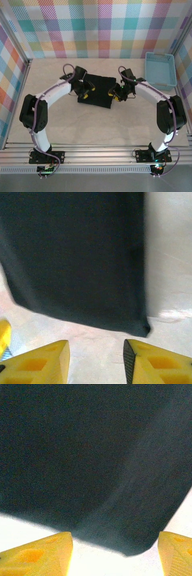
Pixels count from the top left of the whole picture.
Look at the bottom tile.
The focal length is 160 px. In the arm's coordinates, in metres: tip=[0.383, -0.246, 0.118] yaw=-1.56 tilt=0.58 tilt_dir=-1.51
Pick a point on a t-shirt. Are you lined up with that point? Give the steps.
T-shirt: at (100, 452)
Where the gripper would land: (65, 484)
Gap right in the picture ~ 0.042 m
Gap up in the picture ~ 0.028 m
Picture right, in the arm's axes = (cos(yaw), sin(yaw)) = (cos(-1.56), sin(-1.56)) = (0.011, -1.000)
Picture up, in the arm's axes = (-sin(yaw), cos(yaw)) = (1.000, 0.011)
Move = gap right * picture right + gap up * picture up = 0.042 * (0.011, -1.000) + 0.028 * (1.000, 0.011) = (0.028, -0.042) m
Goal = tip + move = (0.383, -0.246) + (0.028, -0.042) = (0.411, -0.288) m
Distance to move = sqrt(0.028**2 + (-0.042)**2) = 0.050 m
Lined up (within 0.02 m)? 0.050 >= 0.02, so no
